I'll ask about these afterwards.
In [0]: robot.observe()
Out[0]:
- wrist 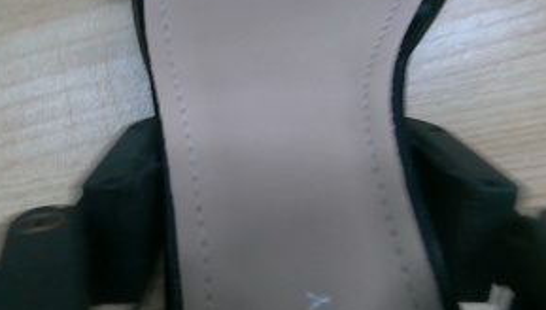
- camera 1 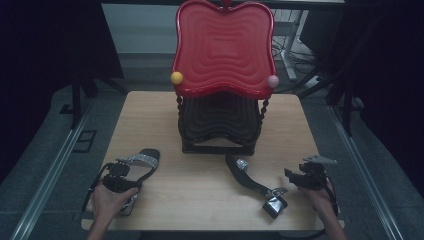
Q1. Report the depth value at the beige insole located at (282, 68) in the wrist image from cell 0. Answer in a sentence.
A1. It's roughly 8.6 cm from the lens.

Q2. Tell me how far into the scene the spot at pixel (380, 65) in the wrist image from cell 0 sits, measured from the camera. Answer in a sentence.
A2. The camera is 8.6 cm from the spot at pixel (380, 65) in the wrist image from cell 0.

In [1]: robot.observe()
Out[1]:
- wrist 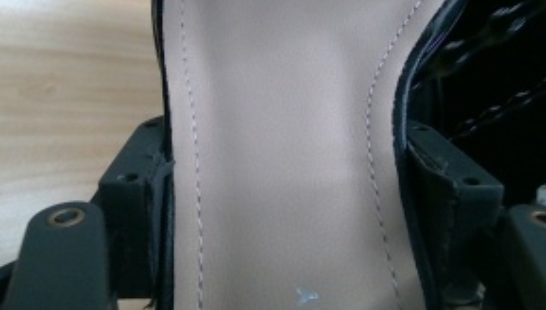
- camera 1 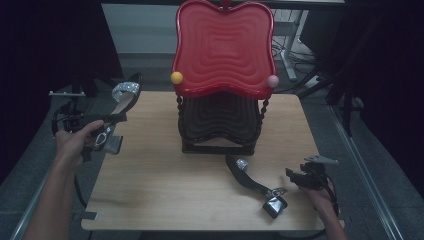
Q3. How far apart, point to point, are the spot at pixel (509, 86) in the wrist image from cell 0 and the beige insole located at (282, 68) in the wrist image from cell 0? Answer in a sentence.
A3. That's roughly 7.2 cm.

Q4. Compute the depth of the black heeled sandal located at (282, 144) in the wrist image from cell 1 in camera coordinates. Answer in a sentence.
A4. That's 9.0 cm.

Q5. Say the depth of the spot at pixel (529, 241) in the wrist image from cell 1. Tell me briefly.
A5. Maybe 6.7 cm.

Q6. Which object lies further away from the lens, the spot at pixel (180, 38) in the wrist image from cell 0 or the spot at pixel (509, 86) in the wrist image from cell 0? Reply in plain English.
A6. The spot at pixel (509, 86) in the wrist image from cell 0, I'd say.

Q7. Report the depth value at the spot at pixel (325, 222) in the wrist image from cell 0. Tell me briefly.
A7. Close to 7.7 cm.

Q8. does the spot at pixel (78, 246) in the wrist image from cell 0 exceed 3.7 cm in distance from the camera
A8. Yes

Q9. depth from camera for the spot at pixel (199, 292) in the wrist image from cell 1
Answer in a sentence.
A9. It's roughly 8.0 cm from the lens.

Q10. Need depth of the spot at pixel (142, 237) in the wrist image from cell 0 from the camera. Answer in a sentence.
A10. That's 7.6 cm.

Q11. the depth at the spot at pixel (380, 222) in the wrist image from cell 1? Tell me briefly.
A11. Looks like 8.5 cm.

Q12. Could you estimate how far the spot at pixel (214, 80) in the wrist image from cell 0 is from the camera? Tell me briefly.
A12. Looks like 8.5 cm.

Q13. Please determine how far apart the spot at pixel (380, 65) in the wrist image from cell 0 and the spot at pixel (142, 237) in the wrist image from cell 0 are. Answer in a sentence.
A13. They're about 5.9 cm apart.

